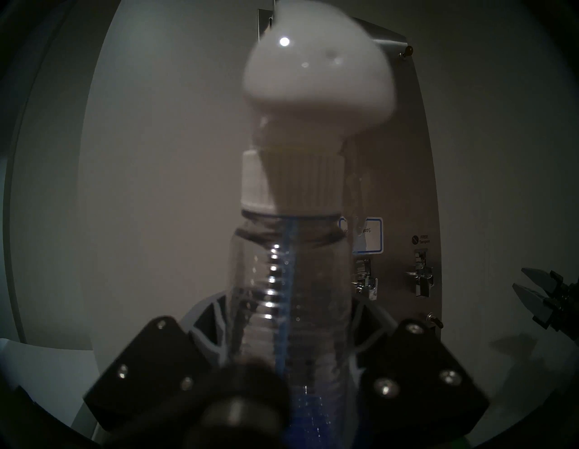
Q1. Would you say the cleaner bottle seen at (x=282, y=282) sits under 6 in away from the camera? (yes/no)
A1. Yes.

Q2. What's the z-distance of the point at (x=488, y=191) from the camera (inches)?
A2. 21.4

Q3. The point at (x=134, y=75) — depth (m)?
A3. 0.296

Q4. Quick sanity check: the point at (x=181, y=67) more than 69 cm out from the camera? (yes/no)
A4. No.

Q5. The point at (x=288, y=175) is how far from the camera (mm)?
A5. 77

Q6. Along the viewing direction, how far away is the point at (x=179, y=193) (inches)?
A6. 12.3

